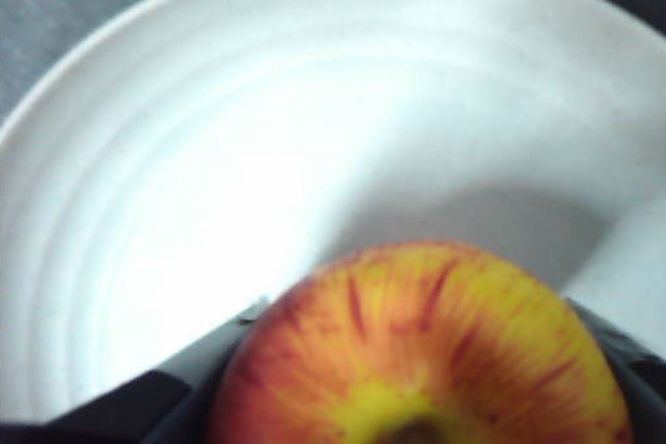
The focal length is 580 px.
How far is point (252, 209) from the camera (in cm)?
14.8
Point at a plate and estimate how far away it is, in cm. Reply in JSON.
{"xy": [316, 142], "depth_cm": 14.5}
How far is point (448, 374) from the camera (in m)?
0.083
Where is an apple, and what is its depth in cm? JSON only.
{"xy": [418, 374], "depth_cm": 8.3}
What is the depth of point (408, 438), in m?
0.081
